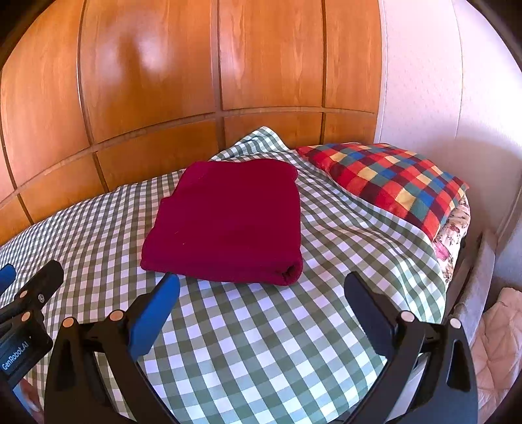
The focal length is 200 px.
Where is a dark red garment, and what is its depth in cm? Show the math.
Pixel: (228, 222)
Endpoints: (156, 215), (300, 223)
Apparent size = √((300 − 156)² + (223 − 215)²) = 144 px
Physical size ≈ 19.4 cm
Distance from the camera = focal length × physical size / apparent size = 200 × 19.4 / 144 = 26.9 cm
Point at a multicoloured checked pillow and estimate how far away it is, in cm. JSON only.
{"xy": [391, 183], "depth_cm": 36.5}
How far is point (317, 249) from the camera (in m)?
0.286
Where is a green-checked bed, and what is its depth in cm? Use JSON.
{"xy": [261, 342], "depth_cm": 17.2}
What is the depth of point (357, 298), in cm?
8.7
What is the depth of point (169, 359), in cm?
15.1
